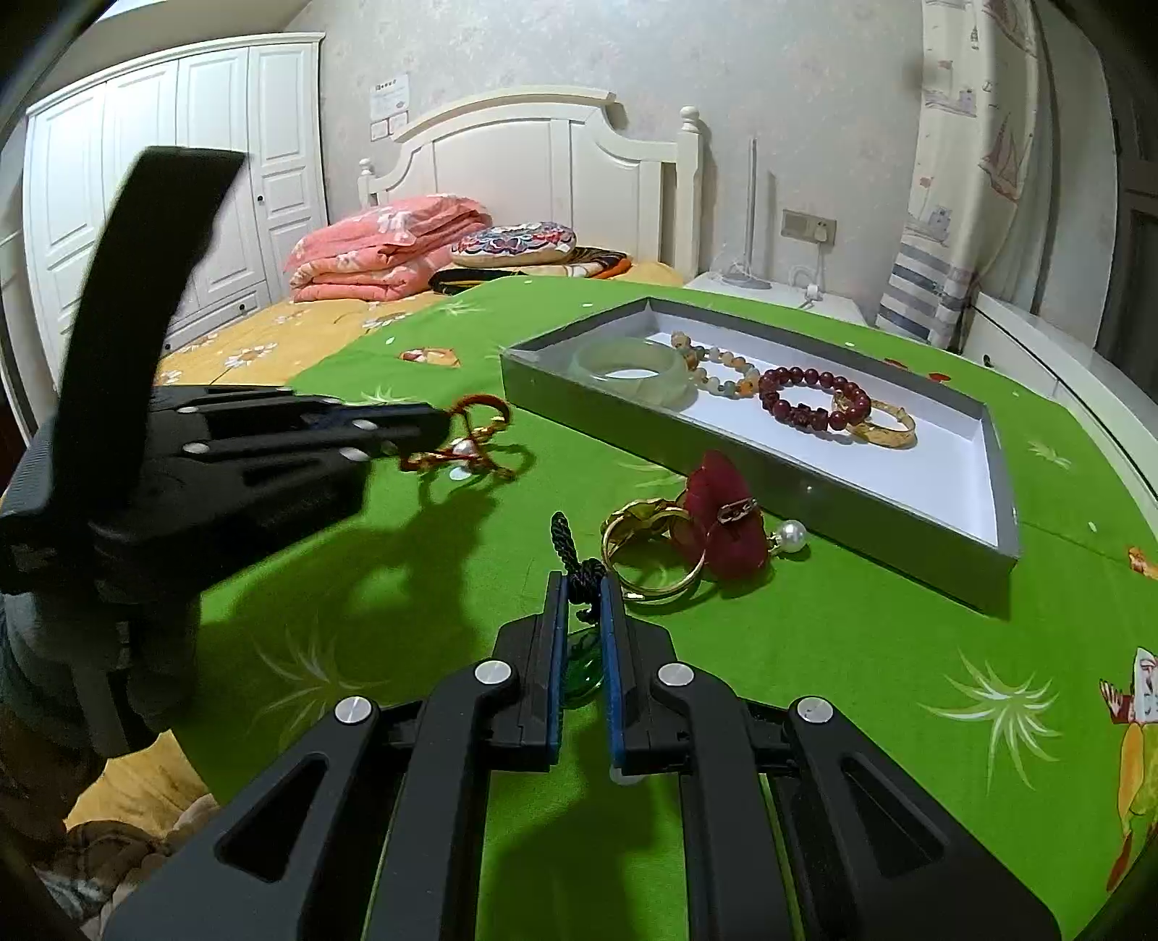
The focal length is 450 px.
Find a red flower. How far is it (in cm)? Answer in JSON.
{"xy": [737, 547], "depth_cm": 15.6}
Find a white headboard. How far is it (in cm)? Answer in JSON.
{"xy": [533, 151], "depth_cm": 128.3}
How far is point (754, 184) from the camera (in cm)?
109.0
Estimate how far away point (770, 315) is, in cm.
42.8
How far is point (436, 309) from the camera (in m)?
0.465
